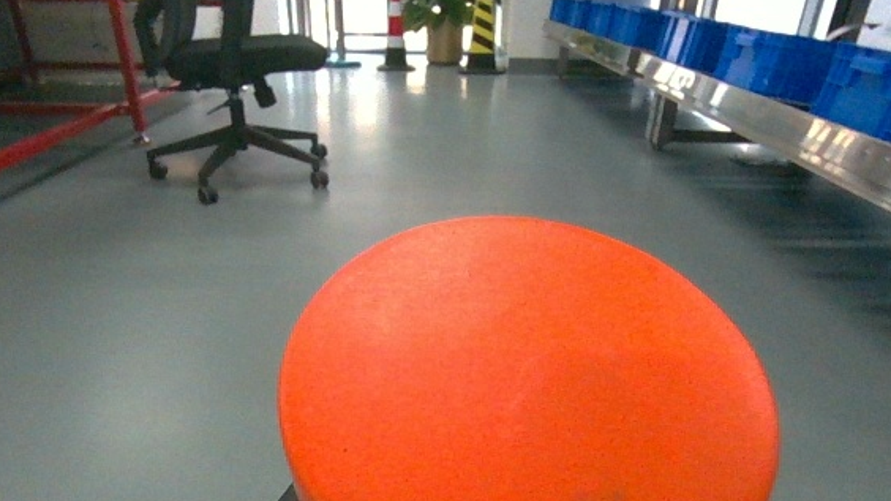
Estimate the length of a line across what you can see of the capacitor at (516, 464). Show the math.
Real size: about 4.7 cm
Opposite edges: (289, 464), (778, 464)
Apparent size = 778 - 289 = 489 px
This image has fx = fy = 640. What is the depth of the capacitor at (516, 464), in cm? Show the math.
Depth = focal length * real size / apparent size = 640 * 4.7 / 489 = 6.2 cm
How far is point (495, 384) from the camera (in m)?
0.061
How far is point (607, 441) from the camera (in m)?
0.060
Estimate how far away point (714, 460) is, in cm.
6.0
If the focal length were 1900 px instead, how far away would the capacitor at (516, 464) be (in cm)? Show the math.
Depth = focal length * real size / apparent size = 1900 * 4.7 / 489 = 18.3 cm
